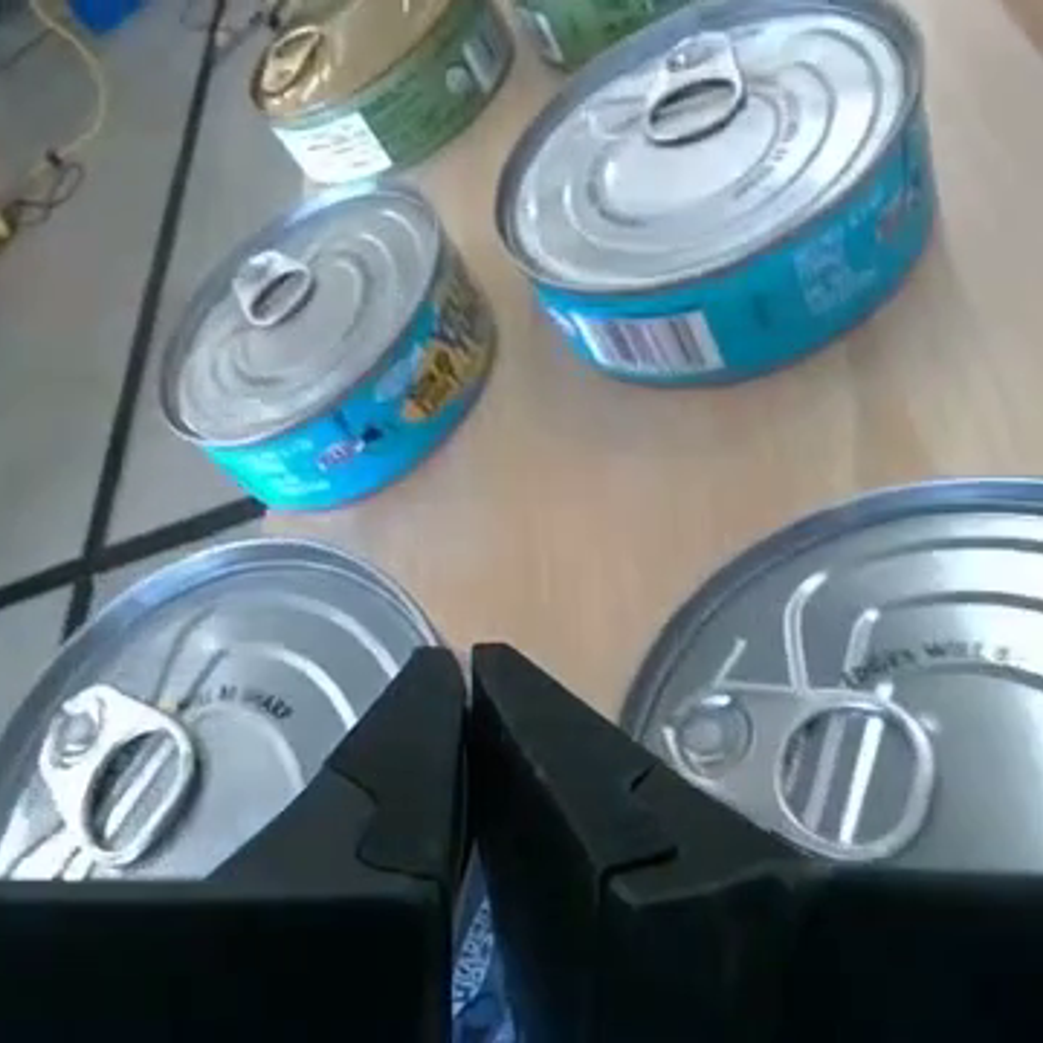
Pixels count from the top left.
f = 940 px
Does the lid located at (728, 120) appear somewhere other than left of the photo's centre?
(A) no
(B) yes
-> (B) yes
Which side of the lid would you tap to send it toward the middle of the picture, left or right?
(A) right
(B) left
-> (A) right
